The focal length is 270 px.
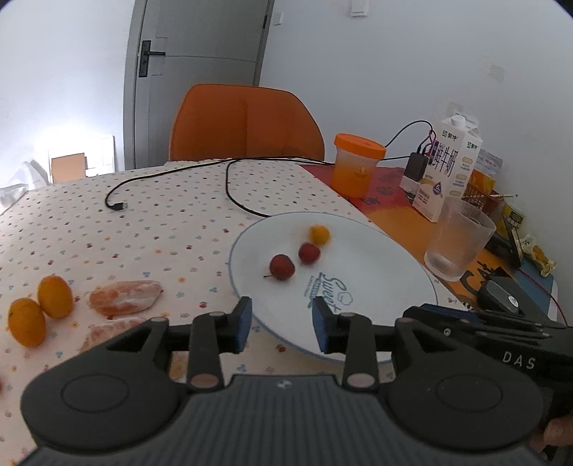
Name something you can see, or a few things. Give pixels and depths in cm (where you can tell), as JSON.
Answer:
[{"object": "glass", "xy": [458, 242]}, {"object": "plate", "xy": [376, 286], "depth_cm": 27.8}]

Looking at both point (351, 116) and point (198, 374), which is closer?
point (198, 374)

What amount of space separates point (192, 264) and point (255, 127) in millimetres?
611

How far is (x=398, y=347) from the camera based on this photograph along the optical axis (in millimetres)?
80

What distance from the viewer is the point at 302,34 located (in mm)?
1132

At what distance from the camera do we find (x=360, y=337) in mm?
83

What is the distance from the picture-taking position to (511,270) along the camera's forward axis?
0.387 metres

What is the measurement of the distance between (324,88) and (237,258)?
3.835ft

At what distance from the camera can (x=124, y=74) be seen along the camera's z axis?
1111mm

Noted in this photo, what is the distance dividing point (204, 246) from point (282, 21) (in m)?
1.640

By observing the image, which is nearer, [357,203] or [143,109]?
[357,203]

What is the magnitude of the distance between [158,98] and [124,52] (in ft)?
1.283

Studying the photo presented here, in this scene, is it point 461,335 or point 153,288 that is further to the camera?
point 153,288

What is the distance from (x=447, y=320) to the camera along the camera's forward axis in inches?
5.53

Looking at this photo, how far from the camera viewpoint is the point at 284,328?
0.693 feet

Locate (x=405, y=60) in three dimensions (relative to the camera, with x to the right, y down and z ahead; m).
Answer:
(0.440, -0.645, 0.725)

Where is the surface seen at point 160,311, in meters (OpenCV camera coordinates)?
(-0.109, 0.063, 0.212)

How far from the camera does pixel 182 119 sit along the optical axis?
23.63 inches
